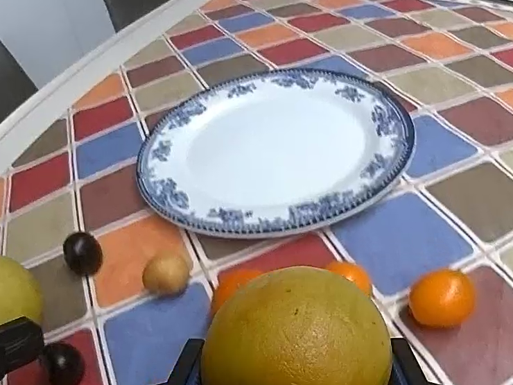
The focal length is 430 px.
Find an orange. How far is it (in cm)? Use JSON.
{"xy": [441, 299], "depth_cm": 20.1}
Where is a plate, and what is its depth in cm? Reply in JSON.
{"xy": [283, 152], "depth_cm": 32.7}
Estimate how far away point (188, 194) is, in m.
0.296
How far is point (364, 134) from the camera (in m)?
0.329
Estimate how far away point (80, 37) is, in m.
1.066
